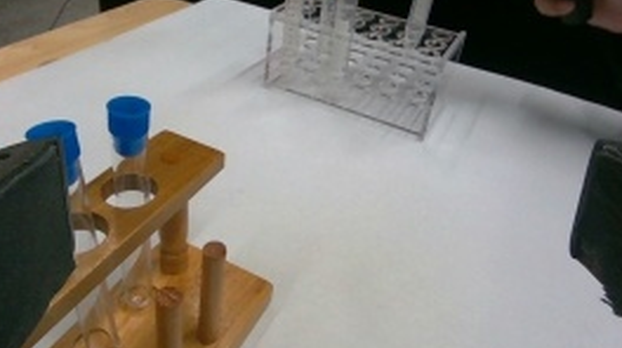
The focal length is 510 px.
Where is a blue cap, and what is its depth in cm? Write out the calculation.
Pixel: (128, 106)
Edge pixels: (128, 97), (128, 156)
Size in pixels = 156 − 97 = 59 px
Actual size ≈ 2.3 cm
Distance from the camera = focal length × actual size / size in pixels = 510 × 2.3 / 59 = 19.9 cm
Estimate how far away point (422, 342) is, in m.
0.26
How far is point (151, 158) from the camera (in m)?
0.23
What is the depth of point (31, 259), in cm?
7.7
